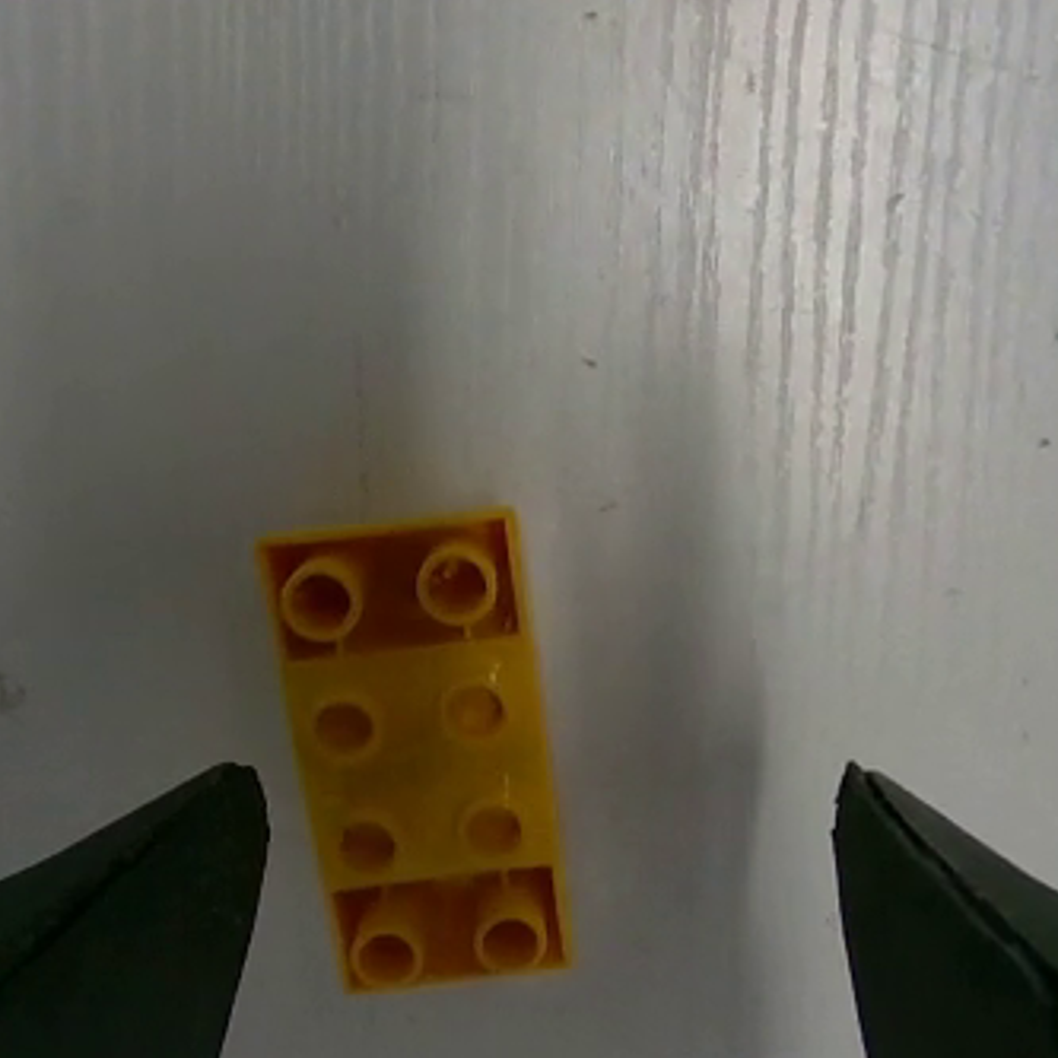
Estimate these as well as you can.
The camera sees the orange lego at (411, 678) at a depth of 154 mm.
